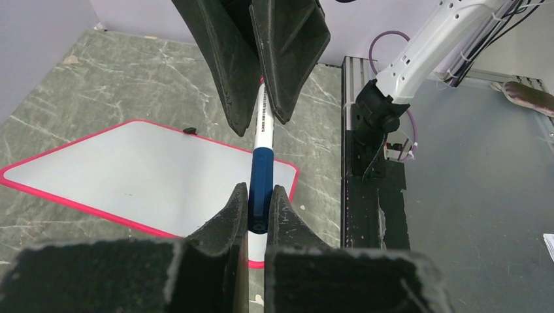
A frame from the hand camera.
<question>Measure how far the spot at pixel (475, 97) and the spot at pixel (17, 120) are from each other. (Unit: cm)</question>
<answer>109.4</answer>
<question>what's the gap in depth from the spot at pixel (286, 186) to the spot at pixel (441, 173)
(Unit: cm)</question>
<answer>13.2</answer>
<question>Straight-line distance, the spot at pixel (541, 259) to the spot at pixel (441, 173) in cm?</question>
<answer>22.3</answer>
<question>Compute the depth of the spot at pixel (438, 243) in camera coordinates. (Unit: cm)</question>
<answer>51.3</answer>
